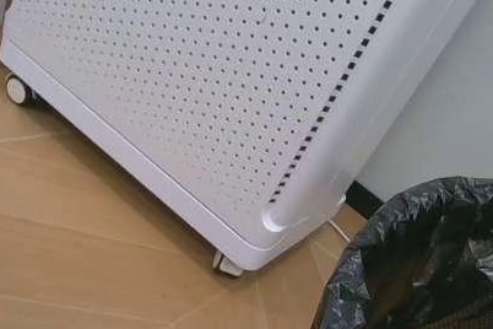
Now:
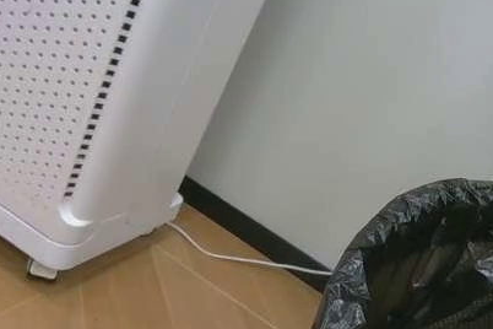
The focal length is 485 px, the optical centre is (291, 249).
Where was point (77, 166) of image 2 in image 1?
[286, 175]
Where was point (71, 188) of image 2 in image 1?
[276, 195]
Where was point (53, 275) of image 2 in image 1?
[239, 272]
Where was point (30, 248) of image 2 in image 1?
[224, 247]
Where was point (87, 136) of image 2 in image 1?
[302, 148]
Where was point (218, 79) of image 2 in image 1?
[414, 84]
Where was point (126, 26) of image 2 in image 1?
[364, 42]
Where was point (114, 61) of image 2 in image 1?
[343, 76]
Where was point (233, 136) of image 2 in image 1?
[394, 132]
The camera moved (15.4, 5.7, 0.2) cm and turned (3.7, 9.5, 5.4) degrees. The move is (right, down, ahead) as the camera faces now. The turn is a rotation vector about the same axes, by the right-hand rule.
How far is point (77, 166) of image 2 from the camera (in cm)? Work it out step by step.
Match in image 1: (286, 175)
Lens distortion: small
Without the rotation = (286, 175) rotated by (-3.7, -9.5, -5.4) degrees = (200, 210)
Shift in x = 200 - 77 = 123 px
Pixels from centre = 200 - 291 = -91 px
Depth = (focal length · move right - pixels from centre · move ahead) / shift = (485 · 15.4 - (-91) · 0.2) / 123 = (7469 - (-18.2)) / 123 = 7487.2 / 123 = 60.9 cm
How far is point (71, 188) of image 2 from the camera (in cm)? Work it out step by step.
Match in image 1: (276, 195)
Lens distortion: small
Without the rotation = (276, 195) rotated by (-3.7, -9.5, -5.4) degrees = (191, 231)
Shift in x = 191 - 71 = 120 px
Pixels from centre = 191 - 291 = -100 px
Depth = (focal length · move right - pixels from centre · move ahead) / shift = (485 · 15.4 - (-100) · 0.2) / 120 = (7469 - (-20)) / 120 = 7489 / 120 = 62.4 cm
